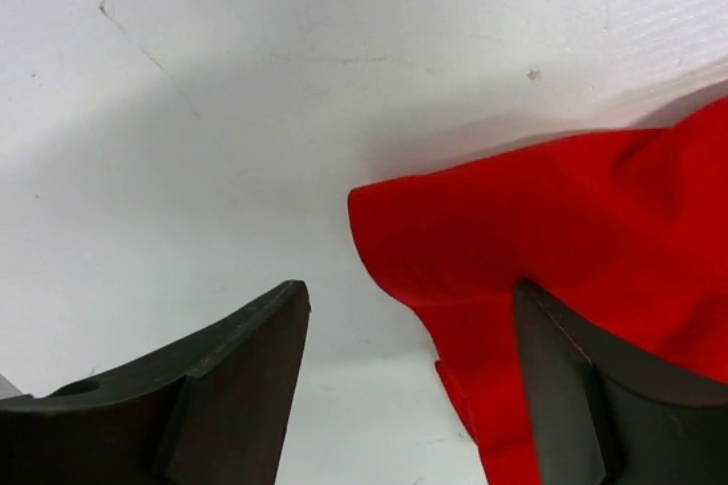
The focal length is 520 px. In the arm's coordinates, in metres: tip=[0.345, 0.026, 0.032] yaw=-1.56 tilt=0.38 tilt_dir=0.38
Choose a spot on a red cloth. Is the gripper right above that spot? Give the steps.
Red cloth: pixel (695, 237)
Spot straight below the gripper: (416, 265)
Offset right in the picture ≈ 0.077 m
Offset up in the picture ≈ 0.018 m
Picture right, in the arm's axes = (cos(yaw), sin(yaw)) = (cos(-1.56), sin(-1.56)) = (0.011, -1.000)
Picture up, in the arm's axes = (-sin(yaw), cos(yaw)) = (1.000, 0.011)
Move = offset right * picture right + offset up * picture up = 0.077 * (0.011, -1.000) + 0.018 * (1.000, 0.011) = (0.019, -0.077) m
New position = tip + move = (0.345, 0.026) + (0.019, -0.077) = (0.364, -0.051) m
Length of the move = sqrt(0.019^2 + (-0.077)^2) = 0.079 m
Lined up (within 0.02 m)? 0.079 >= 0.02, so no
